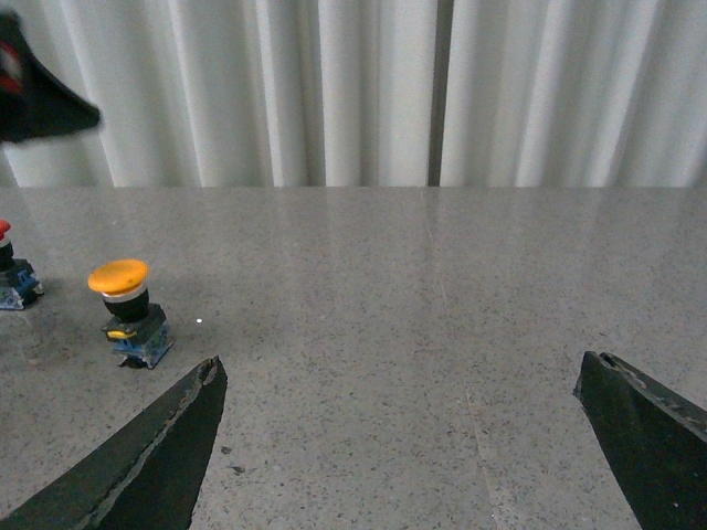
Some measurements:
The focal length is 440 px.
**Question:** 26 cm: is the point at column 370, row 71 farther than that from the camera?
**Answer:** yes

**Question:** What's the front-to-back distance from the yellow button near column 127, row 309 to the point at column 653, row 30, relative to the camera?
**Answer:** 26.4 cm

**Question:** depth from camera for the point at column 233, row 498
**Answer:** 24.4 cm

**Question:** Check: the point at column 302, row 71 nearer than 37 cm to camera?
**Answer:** no

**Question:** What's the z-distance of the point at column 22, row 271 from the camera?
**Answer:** 40.2 cm

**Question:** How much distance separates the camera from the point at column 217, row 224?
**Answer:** 56.6 cm

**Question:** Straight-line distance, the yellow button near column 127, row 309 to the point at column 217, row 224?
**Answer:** 27.5 cm

